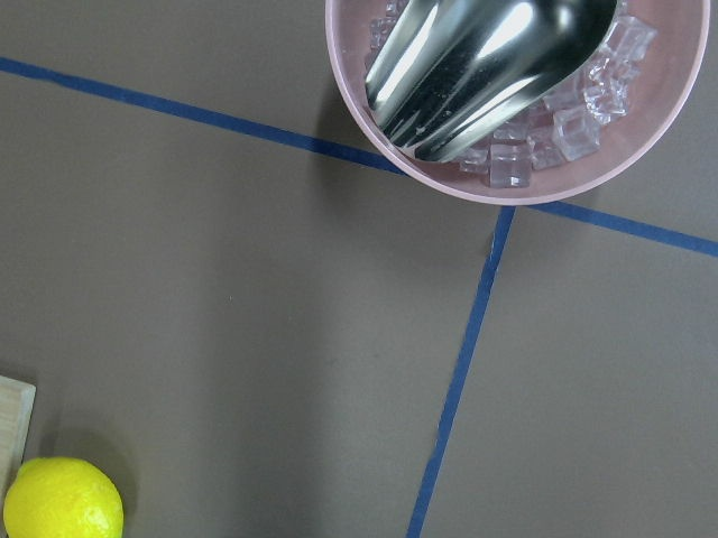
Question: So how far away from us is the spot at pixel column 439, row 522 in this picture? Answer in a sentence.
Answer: The depth of the spot at pixel column 439, row 522 is 39.4 cm.

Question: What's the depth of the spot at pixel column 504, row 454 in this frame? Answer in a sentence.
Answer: Measured from the camera, the spot at pixel column 504, row 454 is 38.7 cm away.

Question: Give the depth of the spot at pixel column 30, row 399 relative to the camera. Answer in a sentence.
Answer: The distance between the camera and the spot at pixel column 30, row 399 comes out to 39.4 cm.

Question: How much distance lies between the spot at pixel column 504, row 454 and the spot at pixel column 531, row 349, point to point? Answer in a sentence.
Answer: The actual distance between the spot at pixel column 504, row 454 and the spot at pixel column 531, row 349 is close to 8.2 cm.

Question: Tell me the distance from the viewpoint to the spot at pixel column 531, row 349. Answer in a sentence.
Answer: The distance between the camera and the spot at pixel column 531, row 349 comes out to 38.0 cm.

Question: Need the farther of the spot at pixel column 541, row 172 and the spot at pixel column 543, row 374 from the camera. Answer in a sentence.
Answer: Comparing the spot at pixel column 543, row 374 and the spot at pixel column 541, row 172, the more distant object is the spot at pixel column 543, row 374.

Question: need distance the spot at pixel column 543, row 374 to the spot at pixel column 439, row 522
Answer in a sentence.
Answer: From the spot at pixel column 543, row 374 to the spot at pixel column 439, row 522 it is 13.8 cm.

